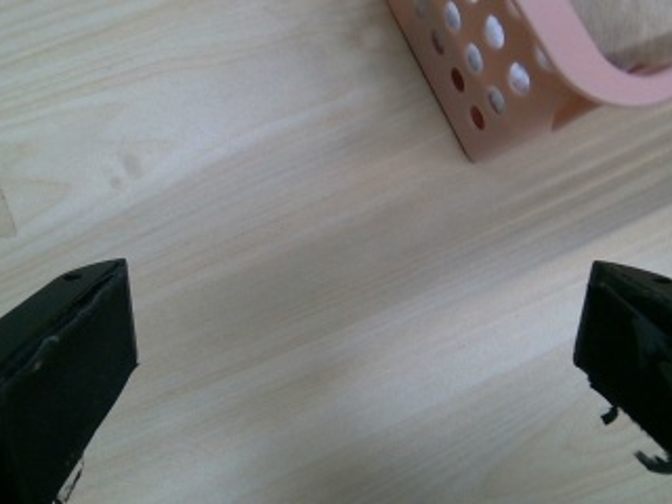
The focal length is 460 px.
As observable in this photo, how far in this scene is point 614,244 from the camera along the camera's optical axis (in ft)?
0.632

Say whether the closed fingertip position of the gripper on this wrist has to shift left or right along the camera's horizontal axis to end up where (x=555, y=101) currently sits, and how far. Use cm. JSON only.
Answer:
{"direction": "right", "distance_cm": 5.4}

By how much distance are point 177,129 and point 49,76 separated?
54 mm

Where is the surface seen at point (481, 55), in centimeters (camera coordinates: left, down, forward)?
(-4.5, -6.0, 14.2)

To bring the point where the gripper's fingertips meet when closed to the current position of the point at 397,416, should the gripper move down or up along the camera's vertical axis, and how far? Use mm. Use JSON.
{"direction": "down", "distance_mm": 56}

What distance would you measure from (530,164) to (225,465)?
6.64 inches

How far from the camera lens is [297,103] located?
0.181 meters

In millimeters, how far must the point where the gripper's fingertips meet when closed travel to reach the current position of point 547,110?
72

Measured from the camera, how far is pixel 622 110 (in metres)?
0.198

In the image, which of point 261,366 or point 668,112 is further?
point 668,112

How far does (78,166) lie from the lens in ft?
0.557

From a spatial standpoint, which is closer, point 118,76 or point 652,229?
point 118,76

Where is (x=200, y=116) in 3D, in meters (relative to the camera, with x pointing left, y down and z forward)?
(0.053, -0.053, 0.177)

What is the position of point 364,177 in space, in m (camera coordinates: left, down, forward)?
(-0.011, -0.030, 0.182)

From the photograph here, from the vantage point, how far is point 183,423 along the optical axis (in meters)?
0.167

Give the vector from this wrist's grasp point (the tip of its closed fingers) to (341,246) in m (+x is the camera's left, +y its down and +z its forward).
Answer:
(0.002, -0.010, 0.065)

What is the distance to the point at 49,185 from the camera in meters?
0.168

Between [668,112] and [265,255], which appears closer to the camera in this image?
[265,255]

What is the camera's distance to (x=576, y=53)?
0.327 ft

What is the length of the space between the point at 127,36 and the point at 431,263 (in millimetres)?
151

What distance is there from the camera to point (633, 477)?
0.610ft

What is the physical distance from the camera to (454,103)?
17.3cm

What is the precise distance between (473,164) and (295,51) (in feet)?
0.281

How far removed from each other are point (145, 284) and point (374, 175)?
9.8cm

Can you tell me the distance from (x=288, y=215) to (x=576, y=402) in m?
0.136
